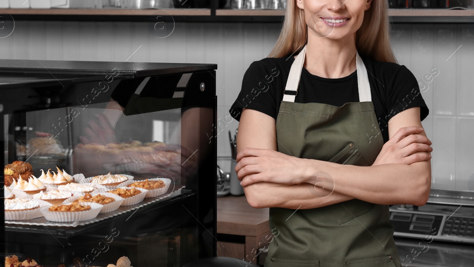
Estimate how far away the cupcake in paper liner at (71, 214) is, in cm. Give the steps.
Edges: (41, 213), (102, 206)
True size: about 9.7 cm
Size in the image = sqrt((102 - 41)^2 + (213 - 206)^2) = 61 px
Focal length: about 650 px
Distance = focal length * true size / size in the image = 650 * 9.7 / 61 = 103.4 cm
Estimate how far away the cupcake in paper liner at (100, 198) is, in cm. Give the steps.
Edges: (78, 200), (124, 199)
True size: about 7.8 cm
Size in the image = sqrt((124 - 78)^2 + (200 - 199)^2) = 46 px
Distance = focal length * true size / size in the image = 650 * 7.8 / 46 = 110.2 cm
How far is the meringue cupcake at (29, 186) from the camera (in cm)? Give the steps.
Edges: (18, 180), (45, 189)
True size: about 4.5 cm
Size in the image = sqrt((45 - 18)^2 + (189 - 180)^2) = 28 px
Distance = focal length * true size / size in the image = 650 * 4.5 / 28 = 104.5 cm
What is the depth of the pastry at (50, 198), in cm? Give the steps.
Edges: (33, 196), (72, 193)
True size: about 6.4 cm
Size in the image = sqrt((72 - 33)^2 + (196 - 193)^2) = 39 px
Distance = focal length * true size / size in the image = 650 * 6.4 / 39 = 106.7 cm
